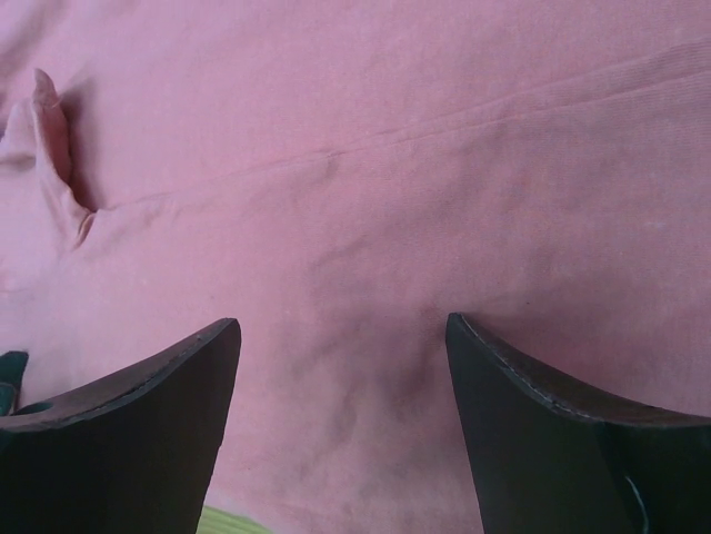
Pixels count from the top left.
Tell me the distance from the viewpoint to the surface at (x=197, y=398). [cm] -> 11.0 cm
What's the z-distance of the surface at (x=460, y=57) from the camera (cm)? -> 14.6 cm
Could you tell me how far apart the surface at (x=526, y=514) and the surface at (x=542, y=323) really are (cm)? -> 6.5 cm
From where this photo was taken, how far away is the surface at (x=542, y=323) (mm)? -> 135 mm
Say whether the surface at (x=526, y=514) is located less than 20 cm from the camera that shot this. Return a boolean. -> true
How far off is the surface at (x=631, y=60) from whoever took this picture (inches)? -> 4.7 in
